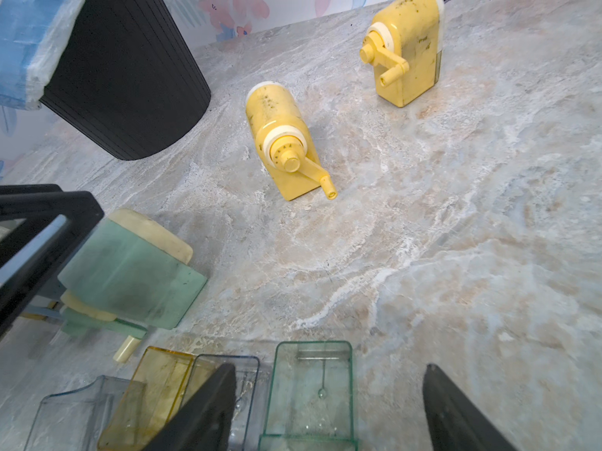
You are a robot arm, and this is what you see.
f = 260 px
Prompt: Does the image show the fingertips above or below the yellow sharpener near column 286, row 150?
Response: below

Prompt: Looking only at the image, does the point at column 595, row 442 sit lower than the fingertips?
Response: yes

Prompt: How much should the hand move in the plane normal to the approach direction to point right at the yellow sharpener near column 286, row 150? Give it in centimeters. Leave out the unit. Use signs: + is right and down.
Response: [-3.9, -4.9]

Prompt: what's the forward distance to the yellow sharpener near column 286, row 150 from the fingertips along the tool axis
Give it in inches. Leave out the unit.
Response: 5.7

